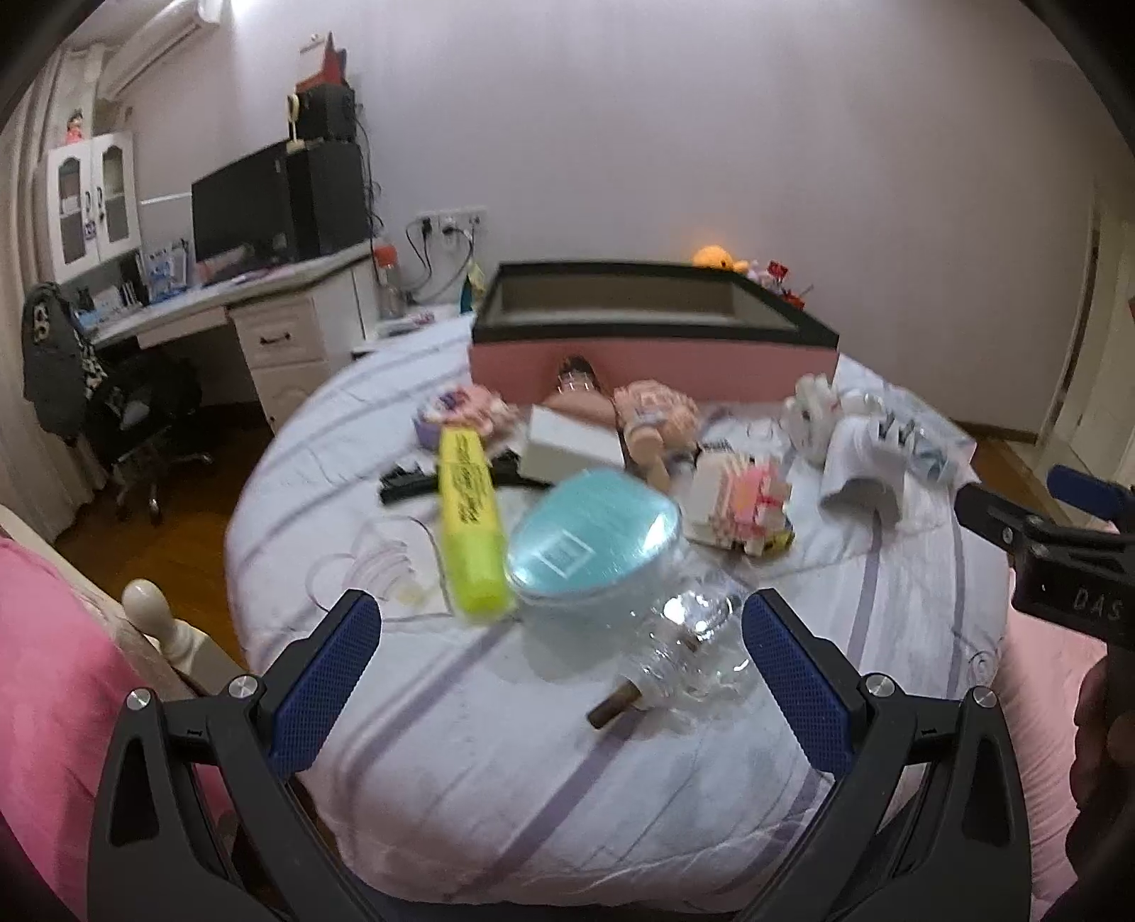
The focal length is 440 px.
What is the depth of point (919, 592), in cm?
15.3
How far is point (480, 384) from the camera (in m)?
0.293
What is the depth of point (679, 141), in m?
1.114
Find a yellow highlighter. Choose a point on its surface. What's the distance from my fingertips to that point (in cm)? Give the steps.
Where the fingertips would meet: pixel (556, 580), depth ≈ 13.1 cm
Yellow highlighter: pixel (474, 542), depth ≈ 17.2 cm
Forward = object depth - fingertip depth = 17.2 - 13.1 = 4.1 cm
Right of the fingertips ≈ -3.3 cm
Down from the fingertips ≈ -0.4 cm
Distance = √(forward² + right² + down²) = √(4.1² + (-3.3)² + (-0.4)²) = 5.3 cm
